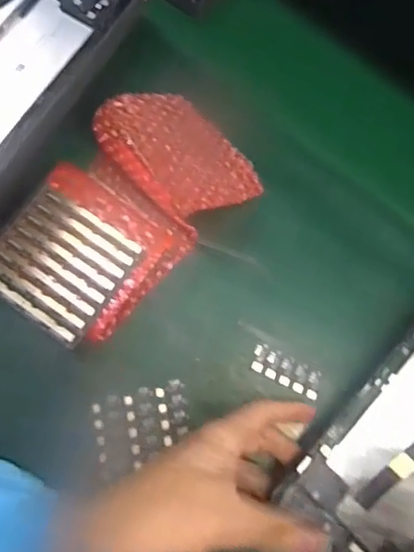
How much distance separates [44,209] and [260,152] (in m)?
0.277

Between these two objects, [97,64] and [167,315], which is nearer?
[97,64]

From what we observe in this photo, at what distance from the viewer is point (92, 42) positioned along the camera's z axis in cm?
43.5

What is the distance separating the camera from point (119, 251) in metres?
0.494

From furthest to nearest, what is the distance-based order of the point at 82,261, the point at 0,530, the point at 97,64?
the point at 82,261, the point at 97,64, the point at 0,530

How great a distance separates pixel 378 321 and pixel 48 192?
0.360m

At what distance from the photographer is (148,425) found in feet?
1.598

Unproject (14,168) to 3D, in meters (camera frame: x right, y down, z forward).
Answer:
(-0.141, -0.080, 0.435)

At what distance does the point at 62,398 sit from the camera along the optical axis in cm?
51.5

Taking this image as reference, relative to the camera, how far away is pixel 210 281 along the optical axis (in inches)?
20.61

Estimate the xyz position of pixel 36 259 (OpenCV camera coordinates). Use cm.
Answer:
(-13.9, -1.6, 49.6)

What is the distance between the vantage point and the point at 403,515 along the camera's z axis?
1.366ft

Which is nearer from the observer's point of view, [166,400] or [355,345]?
[166,400]

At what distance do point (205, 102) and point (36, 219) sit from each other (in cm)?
26.7

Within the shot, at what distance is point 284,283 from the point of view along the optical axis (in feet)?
2.238

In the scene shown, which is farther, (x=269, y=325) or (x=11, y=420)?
(x=269, y=325)

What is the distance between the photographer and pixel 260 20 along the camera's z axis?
2.065 feet

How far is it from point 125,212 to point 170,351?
0.126 m

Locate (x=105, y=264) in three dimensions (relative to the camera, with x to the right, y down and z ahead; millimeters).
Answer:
(-82, -11, 489)

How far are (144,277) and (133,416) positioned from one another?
4.29 inches

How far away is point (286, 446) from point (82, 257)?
0.218 metres

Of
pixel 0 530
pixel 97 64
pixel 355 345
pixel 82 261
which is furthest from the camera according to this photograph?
pixel 355 345

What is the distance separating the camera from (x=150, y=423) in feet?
1.600
